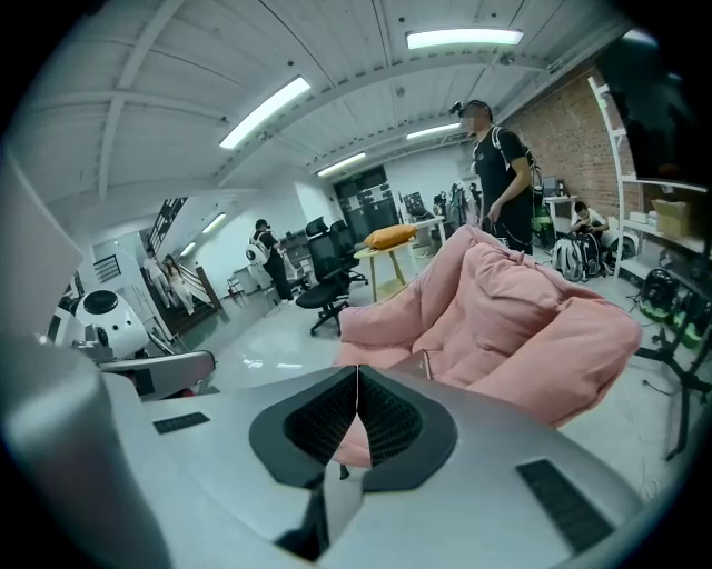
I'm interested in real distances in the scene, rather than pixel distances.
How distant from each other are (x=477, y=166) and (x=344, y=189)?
4543 mm

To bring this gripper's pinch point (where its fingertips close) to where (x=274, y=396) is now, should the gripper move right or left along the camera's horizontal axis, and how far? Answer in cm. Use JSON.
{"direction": "left", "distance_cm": 2.9}

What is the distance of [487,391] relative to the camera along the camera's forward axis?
15.0 cm

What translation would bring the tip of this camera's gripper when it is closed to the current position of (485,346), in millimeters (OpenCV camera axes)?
(266, 73, 175)

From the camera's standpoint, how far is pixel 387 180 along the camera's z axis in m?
4.449

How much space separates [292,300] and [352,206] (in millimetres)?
3352

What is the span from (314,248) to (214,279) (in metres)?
5.131

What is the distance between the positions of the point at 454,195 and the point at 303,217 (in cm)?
305.5

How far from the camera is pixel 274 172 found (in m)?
3.335

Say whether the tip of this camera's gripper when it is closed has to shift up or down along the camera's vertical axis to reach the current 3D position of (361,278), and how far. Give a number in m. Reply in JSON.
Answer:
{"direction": "up", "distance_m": 0.152}

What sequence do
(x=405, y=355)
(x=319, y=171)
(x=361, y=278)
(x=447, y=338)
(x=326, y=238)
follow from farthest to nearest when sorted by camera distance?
(x=319, y=171), (x=361, y=278), (x=326, y=238), (x=405, y=355), (x=447, y=338)

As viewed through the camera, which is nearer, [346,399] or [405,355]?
[346,399]

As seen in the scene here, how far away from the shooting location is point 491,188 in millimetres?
880

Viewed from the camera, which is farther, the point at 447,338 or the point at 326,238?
the point at 326,238

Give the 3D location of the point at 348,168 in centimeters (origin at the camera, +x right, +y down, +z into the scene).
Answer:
(-25.9, -343.5, 441.6)

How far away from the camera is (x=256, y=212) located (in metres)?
3.748

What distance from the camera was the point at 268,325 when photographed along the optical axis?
2.531m

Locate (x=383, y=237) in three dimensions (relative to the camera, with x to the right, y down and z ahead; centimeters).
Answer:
(20.8, -37.9, 132.5)

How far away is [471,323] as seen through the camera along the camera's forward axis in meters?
0.383

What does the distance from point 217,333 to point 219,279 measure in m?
2.801

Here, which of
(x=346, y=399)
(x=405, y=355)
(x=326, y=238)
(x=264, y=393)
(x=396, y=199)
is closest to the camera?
(x=264, y=393)

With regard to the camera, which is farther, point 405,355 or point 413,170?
point 413,170

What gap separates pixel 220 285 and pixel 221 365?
4143 mm

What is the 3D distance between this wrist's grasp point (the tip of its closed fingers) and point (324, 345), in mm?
1699

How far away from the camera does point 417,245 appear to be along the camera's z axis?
3.170 m

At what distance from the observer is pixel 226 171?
7.315ft

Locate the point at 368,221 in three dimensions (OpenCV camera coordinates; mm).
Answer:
(339, -1882, 4889)
